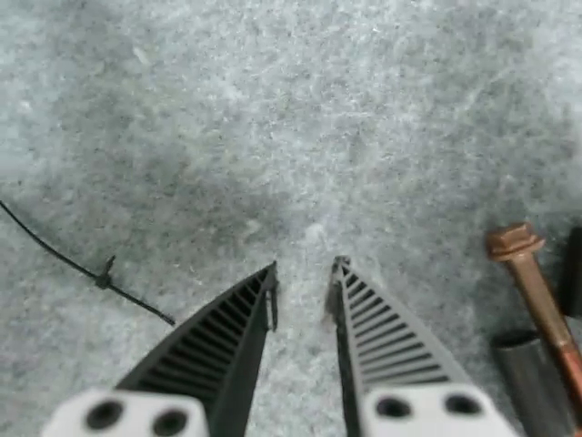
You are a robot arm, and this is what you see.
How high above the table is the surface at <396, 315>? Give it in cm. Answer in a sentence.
Its height is 5.6 centimeters.

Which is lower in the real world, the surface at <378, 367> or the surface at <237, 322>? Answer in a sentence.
The surface at <237, 322> is lower.

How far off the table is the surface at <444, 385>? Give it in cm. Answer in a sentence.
It's 8.1 centimeters up.

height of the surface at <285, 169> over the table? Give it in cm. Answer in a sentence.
It's 0.0 centimeters up.

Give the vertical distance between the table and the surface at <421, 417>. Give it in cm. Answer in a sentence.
It's 8.9 centimeters up.

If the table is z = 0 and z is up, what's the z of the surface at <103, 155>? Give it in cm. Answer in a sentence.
It's 0.0 centimeters up.

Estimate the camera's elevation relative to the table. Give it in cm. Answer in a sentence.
It's 16.4 centimeters up.

